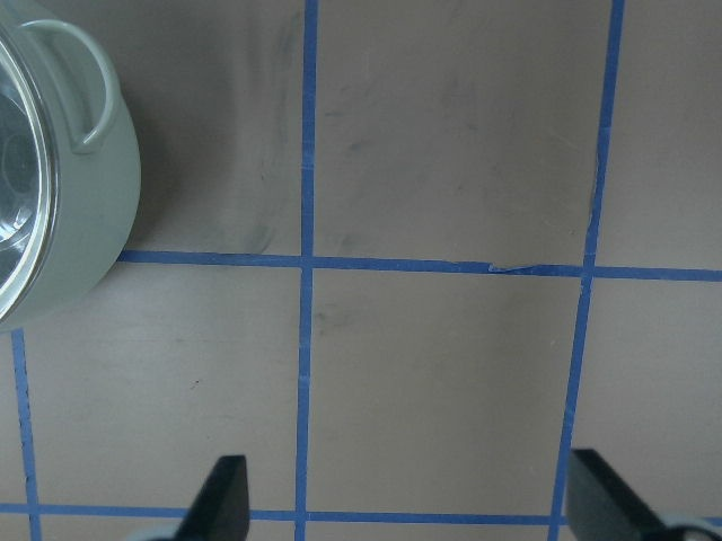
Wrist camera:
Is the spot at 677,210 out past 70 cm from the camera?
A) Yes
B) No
B
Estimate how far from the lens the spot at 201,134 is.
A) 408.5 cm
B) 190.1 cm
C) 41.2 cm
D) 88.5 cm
C
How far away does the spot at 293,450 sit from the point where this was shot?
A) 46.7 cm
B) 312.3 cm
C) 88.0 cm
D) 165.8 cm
A
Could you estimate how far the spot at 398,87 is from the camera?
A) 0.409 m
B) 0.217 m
A
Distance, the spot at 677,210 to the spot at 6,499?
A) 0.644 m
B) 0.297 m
A
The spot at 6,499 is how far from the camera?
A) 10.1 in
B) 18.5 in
B
